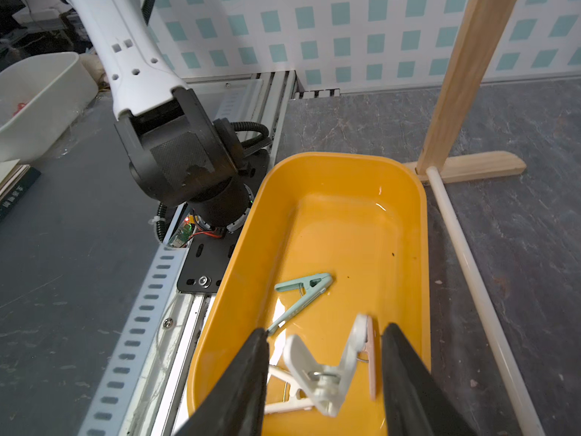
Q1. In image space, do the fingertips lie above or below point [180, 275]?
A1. The fingertips appear below point [180, 275] in the photo.

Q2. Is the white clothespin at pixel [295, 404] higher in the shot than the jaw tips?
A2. No.

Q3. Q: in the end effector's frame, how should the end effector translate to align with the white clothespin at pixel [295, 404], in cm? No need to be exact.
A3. Translate 2 cm to the left and 14 cm down.

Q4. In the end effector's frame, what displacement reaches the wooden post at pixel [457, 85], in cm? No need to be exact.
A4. Should be 12 cm to the right, 8 cm up and 18 cm forward.

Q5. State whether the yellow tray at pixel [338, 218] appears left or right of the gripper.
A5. That's right.

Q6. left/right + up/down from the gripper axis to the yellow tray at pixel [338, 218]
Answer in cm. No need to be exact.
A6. To center the yellow tray at pixel [338, 218] on the tool axis, the gripper moves 2 cm to the right and 6 cm down.

